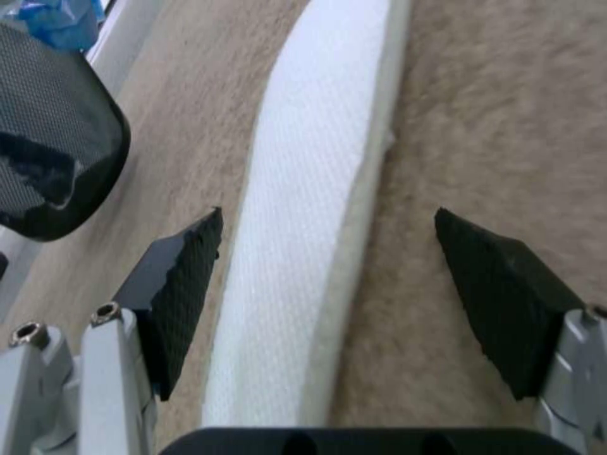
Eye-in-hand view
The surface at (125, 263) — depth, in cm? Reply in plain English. Along the camera's viewing axis, the surface at (125, 263) is 32.3 centimeters out.
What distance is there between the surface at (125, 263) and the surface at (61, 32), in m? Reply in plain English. Taking depth into account, the surface at (125, 263) and the surface at (61, 32) are 0.196 meters apart.
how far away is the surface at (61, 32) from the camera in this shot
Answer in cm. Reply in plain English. The surface at (61, 32) has a depth from the camera of 31.6 centimeters.
